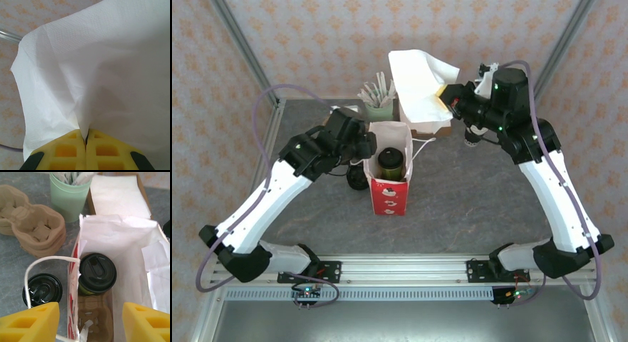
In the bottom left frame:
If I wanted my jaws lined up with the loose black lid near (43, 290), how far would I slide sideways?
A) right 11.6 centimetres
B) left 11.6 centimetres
B)
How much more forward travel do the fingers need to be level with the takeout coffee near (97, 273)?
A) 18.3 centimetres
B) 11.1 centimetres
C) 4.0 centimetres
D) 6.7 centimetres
A)
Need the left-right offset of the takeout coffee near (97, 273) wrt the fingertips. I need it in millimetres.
right 14 millimetres
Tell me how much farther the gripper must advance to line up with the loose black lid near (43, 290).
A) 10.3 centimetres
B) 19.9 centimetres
B)
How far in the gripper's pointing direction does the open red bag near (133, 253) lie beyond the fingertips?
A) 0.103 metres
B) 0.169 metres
B)
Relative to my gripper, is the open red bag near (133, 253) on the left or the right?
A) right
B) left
A)
